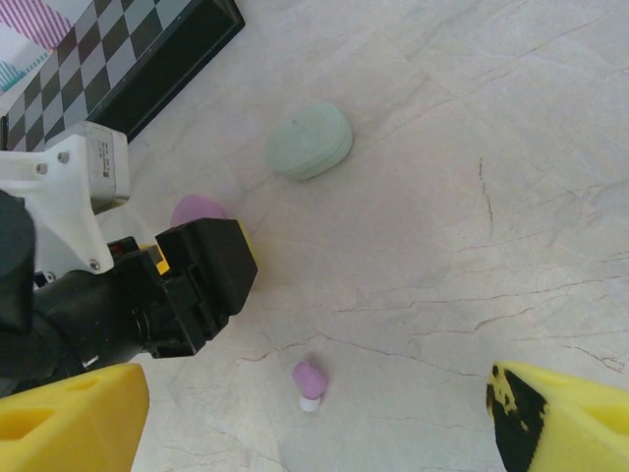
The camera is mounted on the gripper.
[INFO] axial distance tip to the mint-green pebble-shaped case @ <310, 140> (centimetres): 17.7
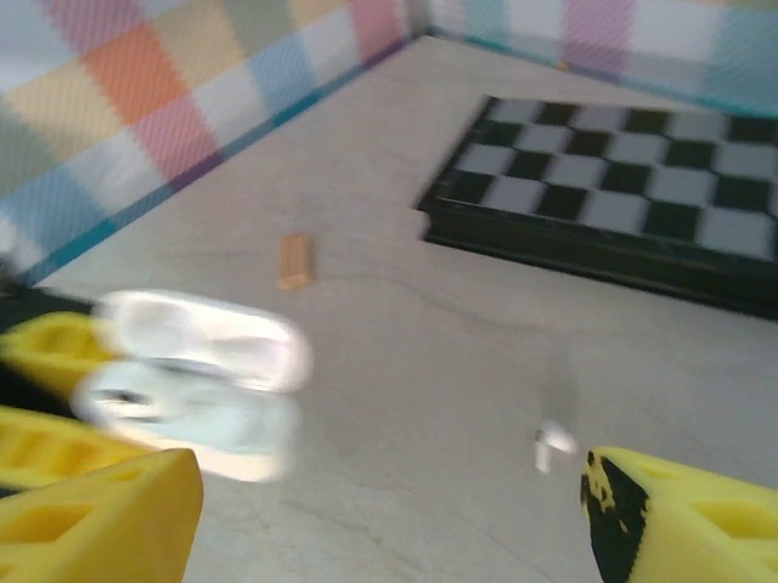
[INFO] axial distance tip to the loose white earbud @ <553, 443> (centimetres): 16.0
